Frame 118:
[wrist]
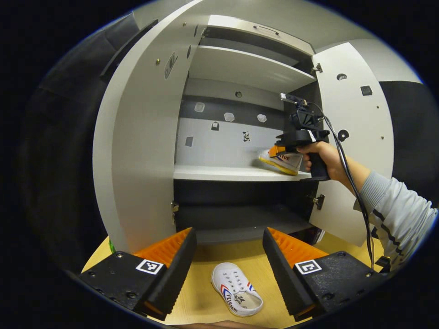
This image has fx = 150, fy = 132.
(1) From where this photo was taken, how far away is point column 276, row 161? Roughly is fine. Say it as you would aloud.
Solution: forty centimetres
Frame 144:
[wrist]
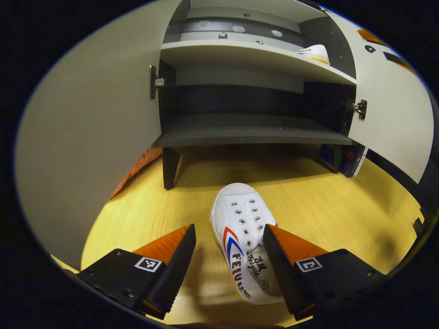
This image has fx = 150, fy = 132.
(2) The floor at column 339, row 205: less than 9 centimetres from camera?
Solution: no
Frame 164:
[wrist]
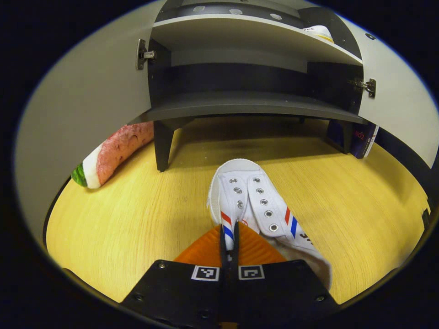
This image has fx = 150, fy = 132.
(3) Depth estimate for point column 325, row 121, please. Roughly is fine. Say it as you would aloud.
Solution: forty-nine centimetres
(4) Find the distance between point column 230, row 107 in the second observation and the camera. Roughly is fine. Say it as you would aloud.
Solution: forty-four centimetres
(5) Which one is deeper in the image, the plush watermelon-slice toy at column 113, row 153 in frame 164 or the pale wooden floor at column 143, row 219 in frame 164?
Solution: the plush watermelon-slice toy
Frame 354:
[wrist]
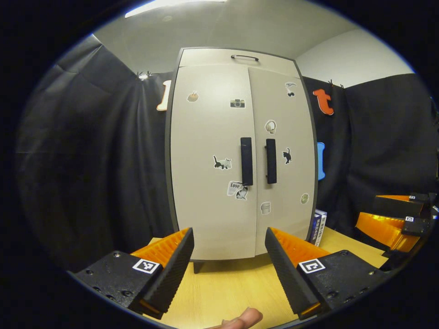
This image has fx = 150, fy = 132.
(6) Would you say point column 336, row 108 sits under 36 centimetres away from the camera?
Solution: no
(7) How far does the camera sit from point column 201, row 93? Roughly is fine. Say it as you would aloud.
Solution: thirty-two centimetres
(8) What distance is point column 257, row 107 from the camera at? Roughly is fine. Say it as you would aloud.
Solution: thirty-four centimetres
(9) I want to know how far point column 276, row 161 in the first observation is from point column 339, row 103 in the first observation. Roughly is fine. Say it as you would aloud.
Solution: thirty-one centimetres
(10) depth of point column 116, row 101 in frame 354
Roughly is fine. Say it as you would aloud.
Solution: fifty-four centimetres
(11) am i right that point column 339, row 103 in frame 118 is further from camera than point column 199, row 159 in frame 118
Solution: no
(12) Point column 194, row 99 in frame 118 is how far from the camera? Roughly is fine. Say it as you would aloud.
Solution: fifty-five centimetres
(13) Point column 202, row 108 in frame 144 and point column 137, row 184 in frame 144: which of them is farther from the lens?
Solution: point column 202, row 108 in frame 144
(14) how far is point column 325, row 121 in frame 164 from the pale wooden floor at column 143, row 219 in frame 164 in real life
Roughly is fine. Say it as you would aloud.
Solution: seventy-two centimetres
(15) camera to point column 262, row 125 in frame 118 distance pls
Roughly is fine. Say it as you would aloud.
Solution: sixty-one centimetres
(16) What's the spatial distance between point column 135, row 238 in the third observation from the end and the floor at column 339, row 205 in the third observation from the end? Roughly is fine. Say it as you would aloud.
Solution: forty centimetres
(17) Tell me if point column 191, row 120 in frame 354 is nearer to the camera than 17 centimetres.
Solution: no
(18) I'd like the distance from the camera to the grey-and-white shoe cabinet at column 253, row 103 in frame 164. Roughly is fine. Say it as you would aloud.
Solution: nineteen centimetres
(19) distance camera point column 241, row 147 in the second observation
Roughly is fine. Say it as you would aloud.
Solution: forty-seven centimetres
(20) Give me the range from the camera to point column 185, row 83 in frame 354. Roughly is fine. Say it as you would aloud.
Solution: thirty-one centimetres
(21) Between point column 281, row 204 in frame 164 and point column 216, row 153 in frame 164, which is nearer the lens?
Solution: point column 281, row 204 in frame 164
